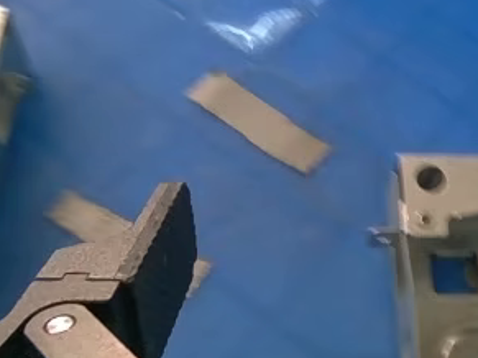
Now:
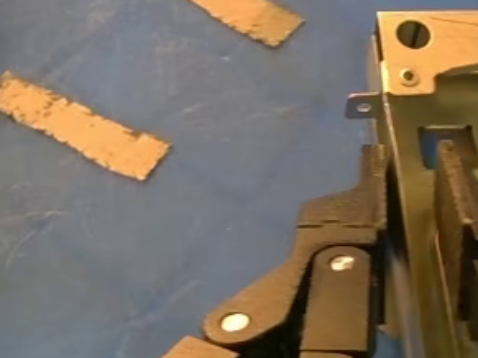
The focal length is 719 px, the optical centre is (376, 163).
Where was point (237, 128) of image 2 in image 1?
[269, 249]
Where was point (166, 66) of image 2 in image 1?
[209, 188]
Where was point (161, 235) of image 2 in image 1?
[201, 348]
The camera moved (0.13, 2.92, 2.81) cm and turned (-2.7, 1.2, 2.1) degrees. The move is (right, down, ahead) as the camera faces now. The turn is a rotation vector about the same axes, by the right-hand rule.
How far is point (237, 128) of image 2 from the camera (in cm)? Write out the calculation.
In image 1: (269, 249)
Lens distortion: small
Without the rotation = (269, 249) rotated by (2.7, -1.2, -2.1) degrees = (257, 219)
Parallax in y = 219 - 128 = 91 px
Pixels from centre = 219 - 163 = 56 px
Depth = (focal length * move down - pixels from centre * move ahead) / parallax = (719 * 2.92 - 56 * 2.81) / 91 = (2099.48 - 157.36) / 91 = 1942.12 / 91 = 21.3 cm
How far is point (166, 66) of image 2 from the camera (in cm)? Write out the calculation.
In image 1: (209, 188)
Lens distortion: small
Without the rotation = (209, 188) rotated by (2.7, -1.2, -2.1) degrees = (194, 161)
Parallax in y = 161 - 66 = 95 px
Pixels from centre = 161 - 163 = -2 px
Depth = (focal length * move down - pixels from centre * move ahead) / parallax = (719 * 2.92 - (-2) * 2.81) / 95 = (2099.48 - (-5.62)) / 95 = 2105.1 / 95 = 22.2 cm
